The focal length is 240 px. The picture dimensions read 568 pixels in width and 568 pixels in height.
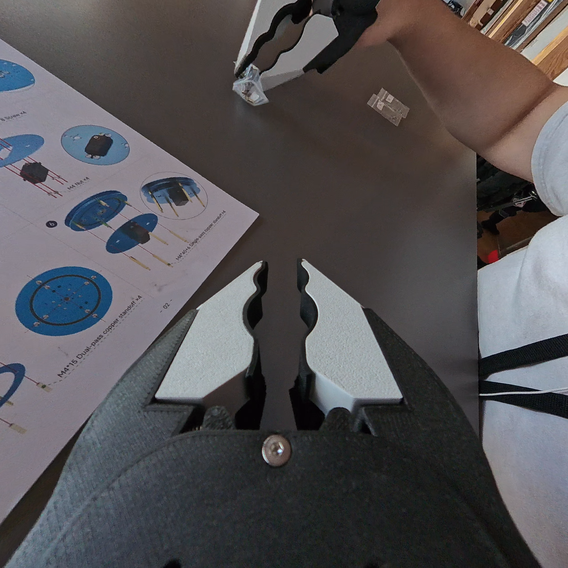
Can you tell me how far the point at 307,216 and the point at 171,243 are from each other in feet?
0.397

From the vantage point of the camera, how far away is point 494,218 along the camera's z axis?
2838 mm

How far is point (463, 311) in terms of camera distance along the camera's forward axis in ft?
0.815

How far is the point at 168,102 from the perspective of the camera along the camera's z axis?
219 millimetres

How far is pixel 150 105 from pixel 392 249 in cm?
26.3

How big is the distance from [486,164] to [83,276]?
10.496ft

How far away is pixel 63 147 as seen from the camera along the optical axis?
164 millimetres

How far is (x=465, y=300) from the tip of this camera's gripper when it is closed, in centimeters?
22.5

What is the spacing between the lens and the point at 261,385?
0.479 feet

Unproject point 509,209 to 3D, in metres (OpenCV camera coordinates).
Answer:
(2.379, -0.789, 2.517)

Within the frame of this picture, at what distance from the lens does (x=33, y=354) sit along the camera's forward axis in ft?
0.373

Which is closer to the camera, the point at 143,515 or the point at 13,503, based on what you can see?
the point at 143,515

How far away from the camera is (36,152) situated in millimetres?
155

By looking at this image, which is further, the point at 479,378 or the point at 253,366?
the point at 479,378

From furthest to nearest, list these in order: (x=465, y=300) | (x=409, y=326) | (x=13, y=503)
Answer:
(x=465, y=300) → (x=409, y=326) → (x=13, y=503)

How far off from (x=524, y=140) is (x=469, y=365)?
0.307 metres

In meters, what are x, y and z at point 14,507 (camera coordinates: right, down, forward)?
(-0.105, 0.087, 0.093)

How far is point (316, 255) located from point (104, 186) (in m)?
0.163

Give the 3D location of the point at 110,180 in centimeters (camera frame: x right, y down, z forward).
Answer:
(-12.1, -7.3, 16.7)

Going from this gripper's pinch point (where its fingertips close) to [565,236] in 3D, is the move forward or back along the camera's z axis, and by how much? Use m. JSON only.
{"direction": "forward", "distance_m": 0.063}

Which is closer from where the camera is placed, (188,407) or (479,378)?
(188,407)

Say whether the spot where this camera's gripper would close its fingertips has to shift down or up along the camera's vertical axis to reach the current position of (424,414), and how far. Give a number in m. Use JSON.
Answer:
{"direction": "down", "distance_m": 0.047}

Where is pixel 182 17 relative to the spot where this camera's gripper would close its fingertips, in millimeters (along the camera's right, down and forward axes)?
(-122, -307, 135)

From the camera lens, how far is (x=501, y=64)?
0.918 ft

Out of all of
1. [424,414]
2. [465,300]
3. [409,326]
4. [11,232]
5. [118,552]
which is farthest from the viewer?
[465,300]

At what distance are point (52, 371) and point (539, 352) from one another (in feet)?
1.059

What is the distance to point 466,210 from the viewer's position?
0.347 metres
